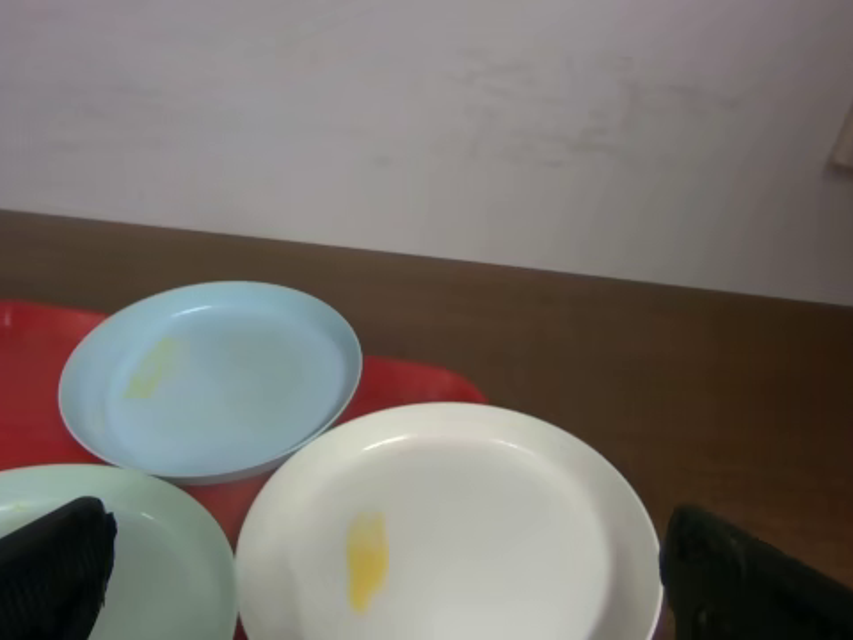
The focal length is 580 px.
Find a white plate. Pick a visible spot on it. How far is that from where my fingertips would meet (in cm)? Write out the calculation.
Where the fingertips would meet: pixel (382, 529), depth ≈ 9.5 cm
White plate: pixel (446, 525), depth ≈ 28.6 cm
Forward = object depth − fingertip depth = 28.6 − 9.5 = 19.1 cm
Right of the fingertips ≈ 3.1 cm
Down from the fingertips ≈ 6.8 cm
Total distance = √(forward² + right² + down²) = √(19.1² + 3.1² + 6.8²) = 20.5 cm
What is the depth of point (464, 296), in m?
0.550
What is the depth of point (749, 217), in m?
0.570
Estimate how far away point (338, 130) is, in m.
0.576
